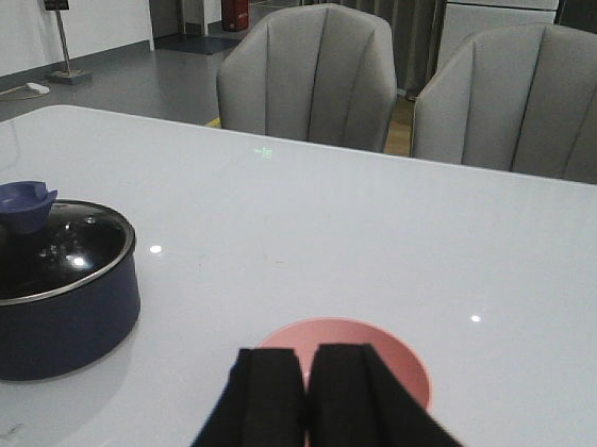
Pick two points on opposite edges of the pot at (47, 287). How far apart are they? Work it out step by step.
True size ≈ 15.2 cm
Edge pixels: (47, 193), (47, 377)
Size in pixels = 377 − 193 = 184 px
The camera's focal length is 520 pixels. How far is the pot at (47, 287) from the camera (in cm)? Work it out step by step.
Depth = focal length × true size / size in pixels = 520 × 15.2 / 184 = 43.0 cm
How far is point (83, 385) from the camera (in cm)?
43.5
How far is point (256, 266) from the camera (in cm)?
59.7
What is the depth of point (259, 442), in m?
0.08
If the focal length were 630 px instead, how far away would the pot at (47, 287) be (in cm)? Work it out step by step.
Depth = focal length × true size / size in pixels = 630 × 15.2 / 184 = 52.0 cm
